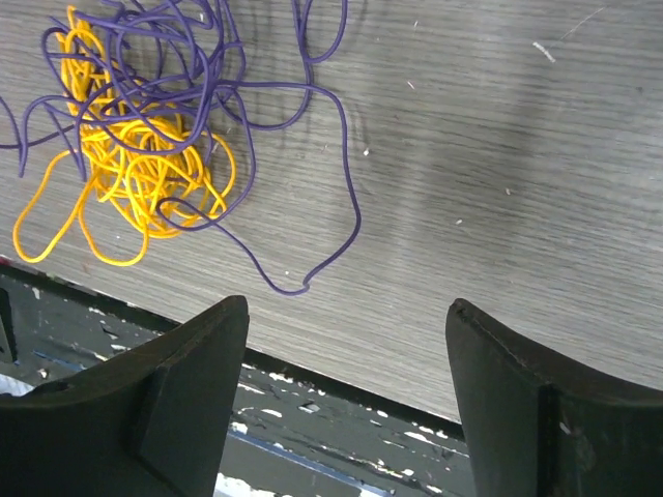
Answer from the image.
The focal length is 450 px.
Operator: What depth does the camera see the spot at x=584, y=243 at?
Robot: I'd estimate 17.1 cm.
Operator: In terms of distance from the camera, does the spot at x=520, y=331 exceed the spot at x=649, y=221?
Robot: yep
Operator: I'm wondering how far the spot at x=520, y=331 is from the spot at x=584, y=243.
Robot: Just about 4.8 cm.
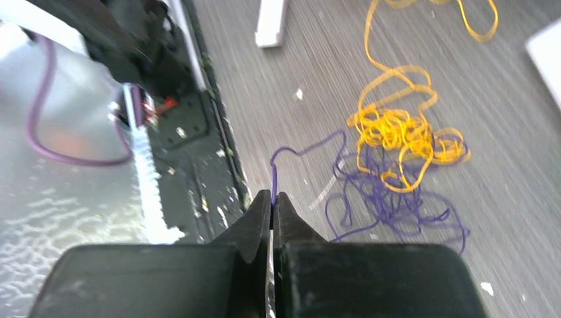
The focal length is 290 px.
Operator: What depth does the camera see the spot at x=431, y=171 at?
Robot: I'd estimate 30.0 cm.
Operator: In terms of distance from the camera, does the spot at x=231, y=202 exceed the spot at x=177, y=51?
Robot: nope
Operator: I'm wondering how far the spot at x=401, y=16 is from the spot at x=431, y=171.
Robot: Just about 20.1 cm.
